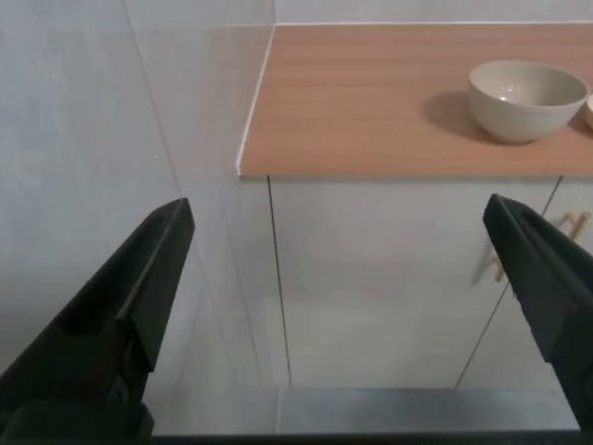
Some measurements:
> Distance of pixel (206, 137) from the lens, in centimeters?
38.2 centimeters
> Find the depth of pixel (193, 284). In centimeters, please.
35.2 centimeters
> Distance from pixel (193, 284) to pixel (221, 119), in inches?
7.1 inches
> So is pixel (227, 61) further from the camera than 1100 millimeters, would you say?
no
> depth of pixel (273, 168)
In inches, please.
19.5 inches
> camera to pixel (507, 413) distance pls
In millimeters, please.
959 millimeters
